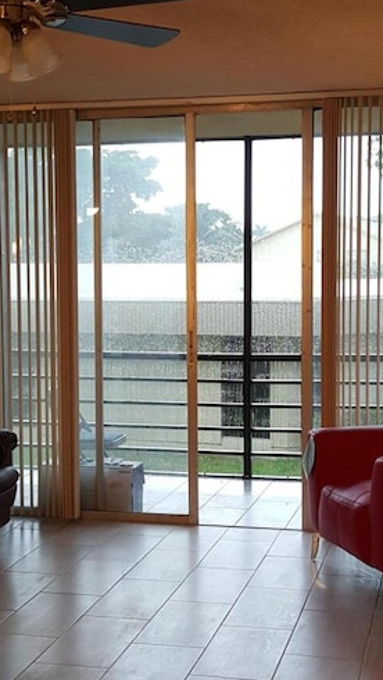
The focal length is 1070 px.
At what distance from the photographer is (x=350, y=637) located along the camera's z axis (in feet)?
14.2

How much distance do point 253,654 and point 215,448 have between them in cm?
371

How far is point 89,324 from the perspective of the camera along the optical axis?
6635 mm

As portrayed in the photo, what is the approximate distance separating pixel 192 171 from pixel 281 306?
1539mm

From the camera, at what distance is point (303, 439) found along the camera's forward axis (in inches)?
247

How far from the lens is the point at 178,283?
6.49m

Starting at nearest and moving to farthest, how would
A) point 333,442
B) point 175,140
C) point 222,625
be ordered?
1. point 222,625
2. point 333,442
3. point 175,140

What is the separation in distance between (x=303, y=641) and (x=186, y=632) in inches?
19.1

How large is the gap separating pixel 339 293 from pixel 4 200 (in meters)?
2.14

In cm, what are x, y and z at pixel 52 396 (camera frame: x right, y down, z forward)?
(-87, 35, 665)

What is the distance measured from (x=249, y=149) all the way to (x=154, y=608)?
3.58m

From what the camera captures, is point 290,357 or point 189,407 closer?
point 189,407

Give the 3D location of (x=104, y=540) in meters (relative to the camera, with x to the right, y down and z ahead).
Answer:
(-0.49, 1.13, 6.03)

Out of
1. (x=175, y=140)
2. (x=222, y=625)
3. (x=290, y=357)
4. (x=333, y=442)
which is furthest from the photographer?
(x=290, y=357)

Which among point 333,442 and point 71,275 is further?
point 71,275

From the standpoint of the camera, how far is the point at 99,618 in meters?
4.60

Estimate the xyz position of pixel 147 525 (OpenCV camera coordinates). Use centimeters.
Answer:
(-26, 112, 646)

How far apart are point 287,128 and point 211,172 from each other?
3.06 feet

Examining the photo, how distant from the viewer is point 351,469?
5.42 metres

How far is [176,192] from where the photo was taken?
6.44 meters

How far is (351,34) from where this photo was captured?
14.9 ft

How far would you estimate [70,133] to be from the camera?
256 inches

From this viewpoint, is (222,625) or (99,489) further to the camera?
(99,489)
